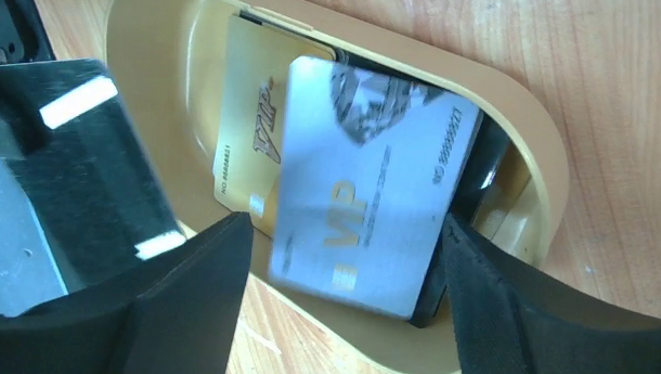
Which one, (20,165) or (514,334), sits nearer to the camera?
(514,334)

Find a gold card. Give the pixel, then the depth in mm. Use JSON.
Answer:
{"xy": [251, 137], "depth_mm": 194}

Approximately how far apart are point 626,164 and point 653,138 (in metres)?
0.011

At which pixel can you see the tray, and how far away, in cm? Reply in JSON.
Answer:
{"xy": [140, 34], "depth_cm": 20.3}

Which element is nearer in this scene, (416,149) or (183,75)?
(416,149)

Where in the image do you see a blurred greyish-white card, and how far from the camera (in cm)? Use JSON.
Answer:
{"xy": [373, 191], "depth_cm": 15.1}

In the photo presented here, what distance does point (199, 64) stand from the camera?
0.737ft

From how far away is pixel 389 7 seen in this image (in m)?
0.164

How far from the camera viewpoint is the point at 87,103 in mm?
115

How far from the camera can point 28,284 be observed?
1.560 feet

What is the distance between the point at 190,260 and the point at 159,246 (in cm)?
3.5

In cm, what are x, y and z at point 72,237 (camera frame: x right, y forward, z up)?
(-7.5, 14.2, -1.5)

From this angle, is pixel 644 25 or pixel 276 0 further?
pixel 276 0

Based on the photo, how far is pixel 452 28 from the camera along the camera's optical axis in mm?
152

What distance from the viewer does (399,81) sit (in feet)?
0.445

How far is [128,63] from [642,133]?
0.200 m

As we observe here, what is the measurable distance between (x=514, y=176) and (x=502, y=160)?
11 mm

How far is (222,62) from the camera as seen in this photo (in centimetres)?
21.7

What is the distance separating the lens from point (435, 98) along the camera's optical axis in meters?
0.132

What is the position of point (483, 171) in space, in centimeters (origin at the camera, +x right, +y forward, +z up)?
(4.7, 14.0, 0.5)
